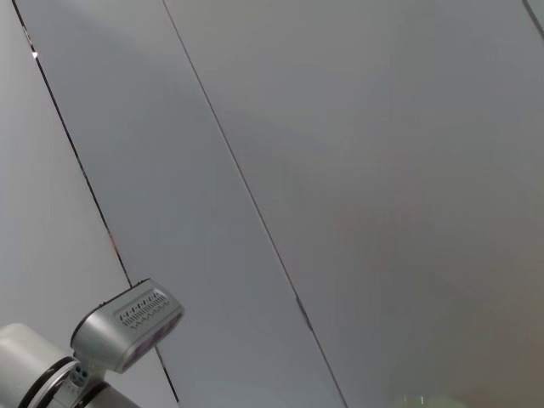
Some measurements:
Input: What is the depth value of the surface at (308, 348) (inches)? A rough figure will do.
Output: 27
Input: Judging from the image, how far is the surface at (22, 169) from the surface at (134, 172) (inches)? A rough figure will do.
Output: 8
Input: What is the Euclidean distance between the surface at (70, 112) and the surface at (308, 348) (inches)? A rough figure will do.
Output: 25
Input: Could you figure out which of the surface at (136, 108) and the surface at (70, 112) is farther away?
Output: surface at (70, 112)
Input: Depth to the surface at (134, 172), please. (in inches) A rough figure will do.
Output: 35
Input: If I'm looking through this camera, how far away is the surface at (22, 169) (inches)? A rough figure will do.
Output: 37
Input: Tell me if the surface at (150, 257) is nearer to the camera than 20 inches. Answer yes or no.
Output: no
